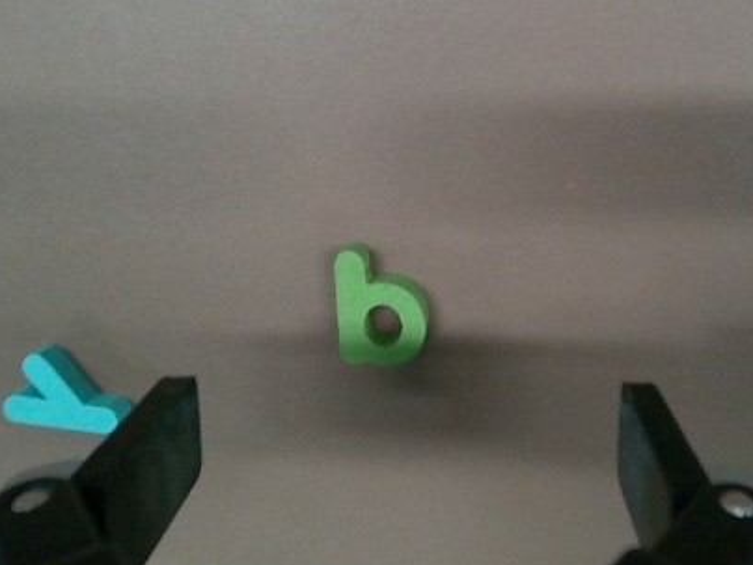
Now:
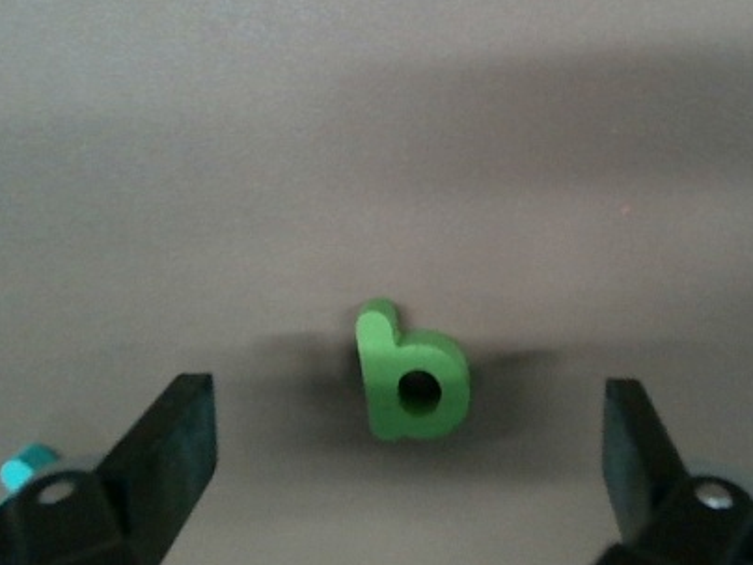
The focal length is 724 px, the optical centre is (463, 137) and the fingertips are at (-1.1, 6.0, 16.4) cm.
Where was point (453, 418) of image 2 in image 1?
[411, 350]
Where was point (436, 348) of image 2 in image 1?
[402, 288]
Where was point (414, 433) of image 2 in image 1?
[377, 360]
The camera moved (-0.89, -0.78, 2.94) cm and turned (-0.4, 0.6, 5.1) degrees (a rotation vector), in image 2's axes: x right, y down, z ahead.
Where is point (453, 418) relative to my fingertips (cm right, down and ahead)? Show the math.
Match in image 1: (411, 350)
Lens distortion: small
With the camera's turn undone = (411, 350) rotated by (0.4, -0.6, -5.1) degrees = (422, 349)
Disparity in y = 349 - 418 = -69 px
Pixels from centre = 349 - 137 = 212 px
Depth = (focal length * move down - pixels from centre * move ahead) / disparity = (724 * (-0.78) - 212 * 2.94) / (-69) = (-564.72 - 623.28) / (-69) = -1188 / (-69) = 17.2 cm
Right of the camera = (x - centre x) * depth / focal length = (453 - 463) * 17.2 / 724 = -0.2 cm
Down from the camera = (y - centre y) * depth / focal length = (418 - 137) * 17.2 / 724 = 6.7 cm
From the fingertips = (right, down, depth) - fingertips = (-0.2, 6.7, 17.2) - (-1.1, 6.0, 16.4) = (0.9, 0.7, 0.8) cm
Between the fingers? maybe
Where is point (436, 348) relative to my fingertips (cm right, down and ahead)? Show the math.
Match in image 1: (402, 288)
Lens distortion: small
With the camera's turn undone = (402, 288) rotated by (0.4, -0.6, -5.1) degrees = (408, 288)
Disparity in y = 288 - 348 = -60 px
Pixels from centre = 288 - 137 = 151 px
Depth = (focal length * move down - pixels from centre * move ahead) / disparity = (724 * (-0.78) - 151 * 2.94) / (-60) = (-564.72 - 443.94) / (-60) = -1008.66 / (-60) = 16.8 cm
Right of the camera = (x - centre x) * depth / focal length = (436 - 463) * 16.8 / 724 = -0.6 cm
Down from the camera = (y - centre y) * depth / focal length = (348 - 137) * 16.8 / 724 = 4.9 cm
From the fingertips = (right, down, depth) - fingertips = (-0.6, 4.9, 16.8) - (-1.1, 6.0, 16.4) = (0.5, -1.1, 0.4) cm
Between the fingers? maybe
